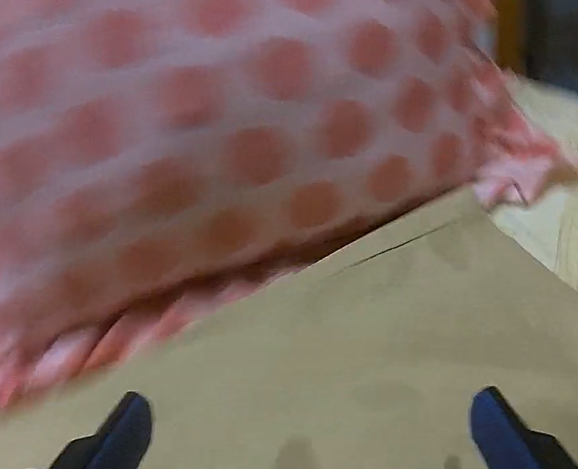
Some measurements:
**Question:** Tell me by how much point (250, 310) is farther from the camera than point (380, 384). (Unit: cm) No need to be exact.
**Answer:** approximately 5 centimetres

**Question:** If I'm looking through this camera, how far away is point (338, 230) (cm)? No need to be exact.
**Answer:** approximately 24 centimetres

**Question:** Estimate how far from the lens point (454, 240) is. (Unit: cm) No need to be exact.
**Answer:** approximately 24 centimetres

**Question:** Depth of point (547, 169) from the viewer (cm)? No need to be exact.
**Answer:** approximately 25 centimetres

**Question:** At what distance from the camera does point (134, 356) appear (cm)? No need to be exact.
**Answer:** approximately 23 centimetres

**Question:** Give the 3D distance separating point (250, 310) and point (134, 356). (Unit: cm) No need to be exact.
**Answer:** approximately 8 centimetres

